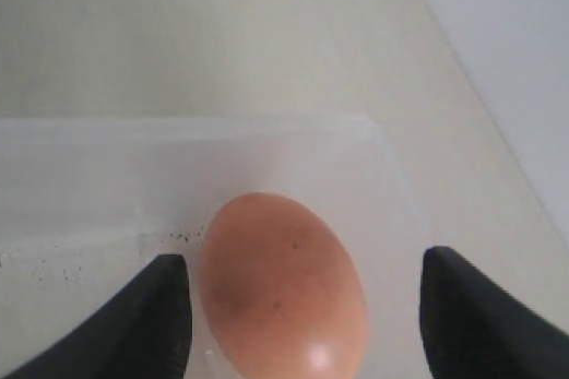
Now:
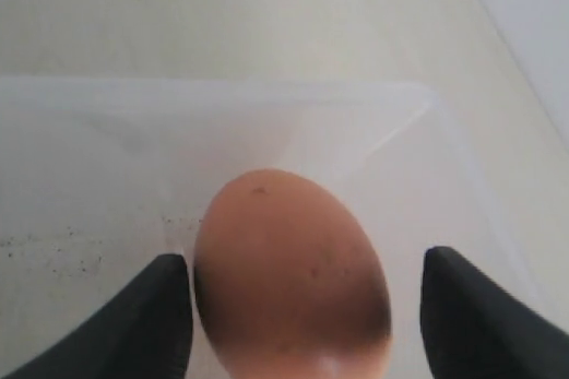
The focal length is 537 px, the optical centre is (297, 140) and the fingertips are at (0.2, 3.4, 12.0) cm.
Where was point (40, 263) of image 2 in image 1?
[27, 272]
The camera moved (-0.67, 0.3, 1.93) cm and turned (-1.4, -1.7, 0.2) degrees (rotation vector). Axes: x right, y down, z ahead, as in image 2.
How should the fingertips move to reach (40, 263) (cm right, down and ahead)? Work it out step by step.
Same point in image 1: (27, 272)
Lens distortion: small
Without the rotation = (27, 272) rotated by (1.4, 1.7, -0.2) degrees = (49, 257)
Disparity in x = 49 - 40 = 9 px, too small to triangulate
Depth: about 12.4 cm
Right of the camera = (x - centre x) * depth / focal length = (40 - 297) * 12.4 / 537 = -5.9 cm
Down from the camera = (y - centre y) * depth / focal length = (263 - 140) * 12.4 / 537 = 2.8 cm
From the fingertips = (right, down, depth) - fingertips = (-5.9, 2.8, 12.4) - (0.2, 3.4, 12.0) = (-6.1, -0.6, 0.4) cm
If I closed now, would that point be between the fingertips? no
